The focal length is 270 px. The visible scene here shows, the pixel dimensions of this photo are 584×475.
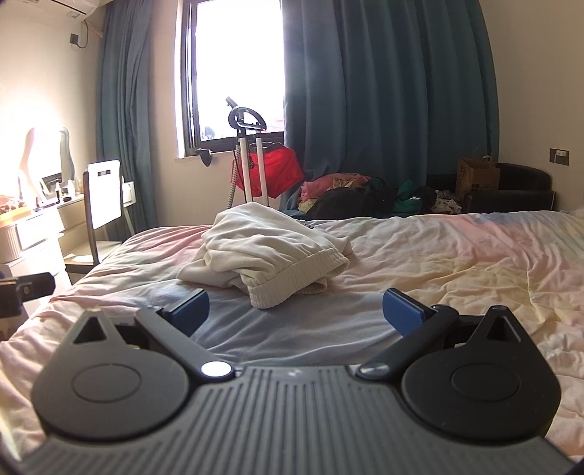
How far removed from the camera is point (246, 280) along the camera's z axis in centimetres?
40.6

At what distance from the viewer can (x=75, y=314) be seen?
14.40 inches

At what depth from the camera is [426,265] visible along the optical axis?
52.5 cm

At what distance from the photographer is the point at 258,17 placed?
158.9cm

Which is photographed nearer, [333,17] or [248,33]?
[333,17]

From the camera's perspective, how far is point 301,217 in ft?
4.644

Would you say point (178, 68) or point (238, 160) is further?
point (178, 68)

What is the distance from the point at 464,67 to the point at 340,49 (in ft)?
3.063

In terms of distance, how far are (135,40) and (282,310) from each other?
2259 millimetres

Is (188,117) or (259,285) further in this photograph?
(188,117)

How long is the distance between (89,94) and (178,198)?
1.215 metres

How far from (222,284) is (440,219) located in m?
0.622

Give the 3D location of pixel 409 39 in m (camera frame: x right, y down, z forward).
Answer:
(0.765, -1.288, 1.417)

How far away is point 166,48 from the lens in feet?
5.200

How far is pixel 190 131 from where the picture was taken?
1878 millimetres

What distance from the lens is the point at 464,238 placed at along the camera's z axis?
59.4cm

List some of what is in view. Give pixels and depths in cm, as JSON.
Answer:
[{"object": "bed", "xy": [456, 263], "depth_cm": 51.7}]

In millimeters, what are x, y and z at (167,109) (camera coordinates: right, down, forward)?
(-971, -884, 1730)
